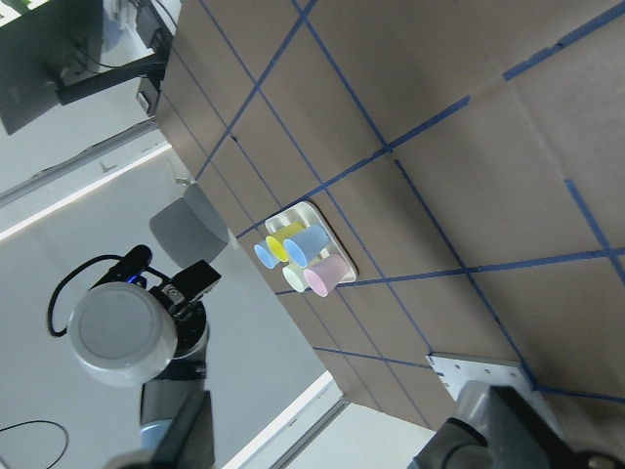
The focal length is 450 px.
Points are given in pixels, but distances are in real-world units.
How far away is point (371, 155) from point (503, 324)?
35.7cm

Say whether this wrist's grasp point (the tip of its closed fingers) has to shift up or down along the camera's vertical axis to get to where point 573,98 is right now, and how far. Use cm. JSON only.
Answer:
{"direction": "up", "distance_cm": 19.8}

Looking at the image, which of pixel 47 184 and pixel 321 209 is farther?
pixel 47 184

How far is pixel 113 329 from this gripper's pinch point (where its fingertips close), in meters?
0.322

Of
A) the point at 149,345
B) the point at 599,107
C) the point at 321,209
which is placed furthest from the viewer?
the point at 321,209

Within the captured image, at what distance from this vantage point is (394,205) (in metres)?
0.798

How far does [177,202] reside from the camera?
2.480 m

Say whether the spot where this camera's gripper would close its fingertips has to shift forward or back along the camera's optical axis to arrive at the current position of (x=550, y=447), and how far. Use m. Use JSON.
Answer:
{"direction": "back", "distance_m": 0.050}

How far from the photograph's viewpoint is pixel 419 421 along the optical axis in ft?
4.078

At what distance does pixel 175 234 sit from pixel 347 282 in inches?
60.83

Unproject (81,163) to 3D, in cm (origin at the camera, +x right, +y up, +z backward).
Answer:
(-73.4, 22.4, -143.0)

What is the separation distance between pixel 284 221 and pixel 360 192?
36.8cm

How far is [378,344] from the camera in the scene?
1.174 m

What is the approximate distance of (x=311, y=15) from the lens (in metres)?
0.689

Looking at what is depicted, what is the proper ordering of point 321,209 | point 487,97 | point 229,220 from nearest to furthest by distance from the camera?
1. point 487,97
2. point 321,209
3. point 229,220

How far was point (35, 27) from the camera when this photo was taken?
3.283 feet

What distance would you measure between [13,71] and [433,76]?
100.4 centimetres

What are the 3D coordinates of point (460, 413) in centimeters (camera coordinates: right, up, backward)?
(27.3, -33.5, -84.9)

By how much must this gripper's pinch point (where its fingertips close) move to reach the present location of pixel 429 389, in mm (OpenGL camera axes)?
(265, -316, -936)

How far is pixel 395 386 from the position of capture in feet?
4.072

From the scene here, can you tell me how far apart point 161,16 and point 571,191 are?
1142 mm

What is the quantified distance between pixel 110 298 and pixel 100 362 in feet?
0.193

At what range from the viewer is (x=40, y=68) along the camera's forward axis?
112.3 cm

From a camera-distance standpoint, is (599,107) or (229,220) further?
(229,220)

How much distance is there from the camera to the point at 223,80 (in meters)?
1.015

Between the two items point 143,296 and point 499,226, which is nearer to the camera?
point 143,296

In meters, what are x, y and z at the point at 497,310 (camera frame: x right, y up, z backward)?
(0.300, -0.124, -0.744)
